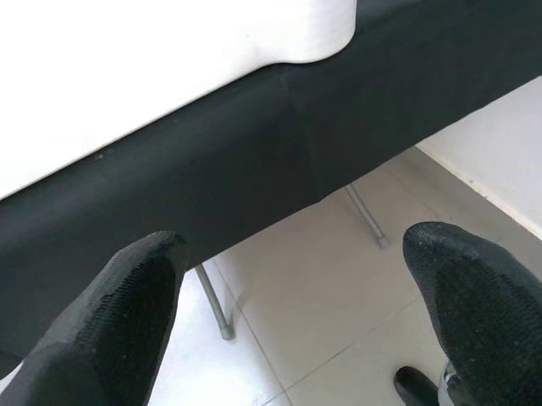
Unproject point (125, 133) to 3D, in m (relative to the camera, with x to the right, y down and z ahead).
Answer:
(-0.108, -0.051, 0.250)

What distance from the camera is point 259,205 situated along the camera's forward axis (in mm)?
349

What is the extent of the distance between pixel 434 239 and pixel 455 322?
2.0 centimetres

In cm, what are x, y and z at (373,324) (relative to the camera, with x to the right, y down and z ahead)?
(24.2, 29.4, 83.9)

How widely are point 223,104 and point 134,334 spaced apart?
21.5 cm

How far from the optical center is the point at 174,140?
0.260 meters

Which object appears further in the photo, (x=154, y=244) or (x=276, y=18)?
(x=276, y=18)

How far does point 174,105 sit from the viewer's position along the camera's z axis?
0.249 metres

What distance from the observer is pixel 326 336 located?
84.7 cm

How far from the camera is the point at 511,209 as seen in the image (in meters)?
0.814

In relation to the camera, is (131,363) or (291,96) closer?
(131,363)

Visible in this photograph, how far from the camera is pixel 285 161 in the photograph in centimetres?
31.6

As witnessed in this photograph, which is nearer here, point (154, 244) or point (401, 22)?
point (154, 244)

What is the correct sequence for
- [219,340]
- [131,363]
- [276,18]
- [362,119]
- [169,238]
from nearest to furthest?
[131,363], [169,238], [276,18], [362,119], [219,340]

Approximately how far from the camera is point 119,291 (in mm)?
69

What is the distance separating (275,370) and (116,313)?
2.797ft

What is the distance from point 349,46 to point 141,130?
0.168 metres

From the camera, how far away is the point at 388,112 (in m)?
0.320

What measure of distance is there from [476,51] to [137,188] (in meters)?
0.315

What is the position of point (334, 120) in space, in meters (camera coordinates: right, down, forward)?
(0.053, -0.073, 0.302)

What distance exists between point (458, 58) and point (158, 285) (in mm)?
328

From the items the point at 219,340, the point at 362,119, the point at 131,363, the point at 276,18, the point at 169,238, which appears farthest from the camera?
the point at 219,340

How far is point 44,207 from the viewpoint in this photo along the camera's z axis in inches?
10.05
